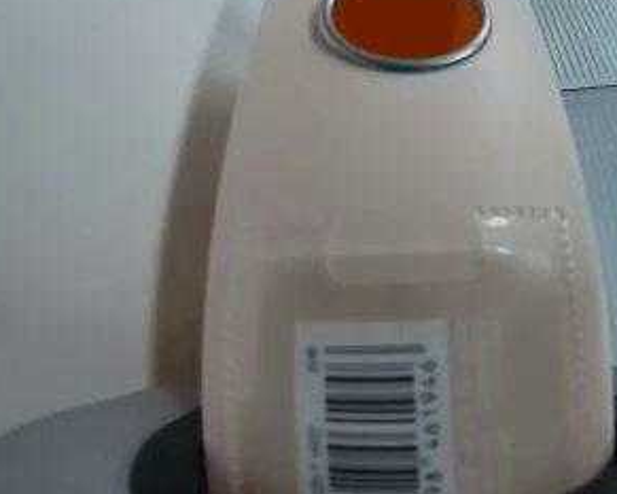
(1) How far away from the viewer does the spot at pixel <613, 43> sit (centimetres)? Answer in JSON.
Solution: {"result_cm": 47.0}
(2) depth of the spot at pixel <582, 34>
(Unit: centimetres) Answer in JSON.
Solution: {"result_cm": 51.8}
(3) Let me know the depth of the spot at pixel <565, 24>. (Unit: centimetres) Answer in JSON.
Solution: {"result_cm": 54.3}
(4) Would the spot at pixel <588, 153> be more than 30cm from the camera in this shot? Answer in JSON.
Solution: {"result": true}
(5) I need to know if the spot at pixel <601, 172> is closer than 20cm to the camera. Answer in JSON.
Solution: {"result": false}
